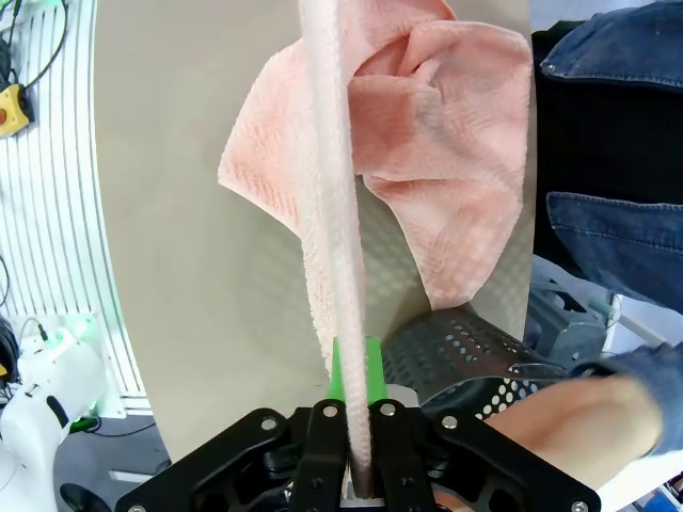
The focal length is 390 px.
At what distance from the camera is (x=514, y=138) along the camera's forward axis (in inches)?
18.66

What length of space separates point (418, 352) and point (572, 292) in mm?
1576

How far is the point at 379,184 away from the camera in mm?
461

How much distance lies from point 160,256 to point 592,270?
575 millimetres

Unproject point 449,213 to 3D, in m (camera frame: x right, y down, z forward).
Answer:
(0.141, -0.065, 0.495)

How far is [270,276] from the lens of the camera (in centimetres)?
49.4

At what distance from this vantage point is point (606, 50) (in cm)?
30.8

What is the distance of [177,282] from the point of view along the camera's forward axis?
1.580 ft

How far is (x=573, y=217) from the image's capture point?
43.1cm

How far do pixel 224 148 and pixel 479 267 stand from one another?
0.38m

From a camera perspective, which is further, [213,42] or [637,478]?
[637,478]

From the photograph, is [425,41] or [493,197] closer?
[425,41]

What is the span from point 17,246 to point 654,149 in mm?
1004

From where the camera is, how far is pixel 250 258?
48.5 centimetres

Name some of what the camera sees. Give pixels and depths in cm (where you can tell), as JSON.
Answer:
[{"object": "towel", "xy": [329, 213]}, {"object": "basket", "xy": [470, 353], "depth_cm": 37.3}]

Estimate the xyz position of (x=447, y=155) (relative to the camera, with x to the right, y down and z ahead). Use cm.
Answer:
(12.9, -13.4, 45.4)

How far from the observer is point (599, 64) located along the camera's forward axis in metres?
0.32

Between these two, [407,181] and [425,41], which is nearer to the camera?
[425,41]
